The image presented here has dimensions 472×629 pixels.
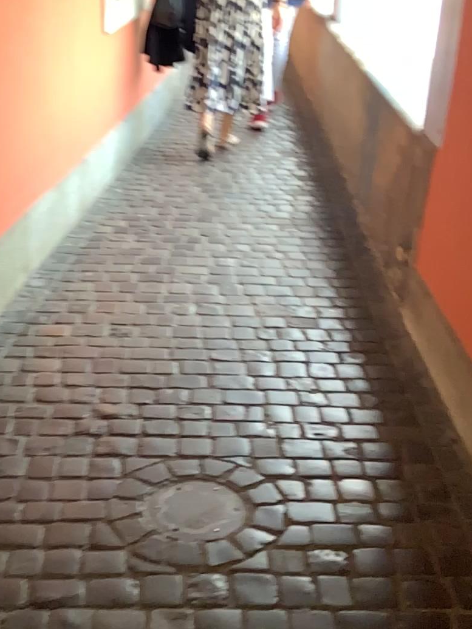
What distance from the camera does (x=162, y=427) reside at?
274 cm

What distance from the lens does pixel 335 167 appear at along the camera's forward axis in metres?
4.94

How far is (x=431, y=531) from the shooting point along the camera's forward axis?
2.36 meters

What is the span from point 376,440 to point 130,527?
779 mm

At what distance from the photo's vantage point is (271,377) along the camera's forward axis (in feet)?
9.95

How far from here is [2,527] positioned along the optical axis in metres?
2.30

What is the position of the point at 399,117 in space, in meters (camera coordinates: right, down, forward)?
(0.59, -0.71, 3.49)

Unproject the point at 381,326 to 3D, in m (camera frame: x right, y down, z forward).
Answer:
(0.51, 0.04, 3.40)

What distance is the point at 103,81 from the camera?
4.80 m

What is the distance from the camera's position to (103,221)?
168 inches

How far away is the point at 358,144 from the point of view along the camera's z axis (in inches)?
175

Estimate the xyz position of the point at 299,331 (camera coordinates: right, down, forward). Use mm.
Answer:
(217, 58, 3339)

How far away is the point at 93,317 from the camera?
11.1ft
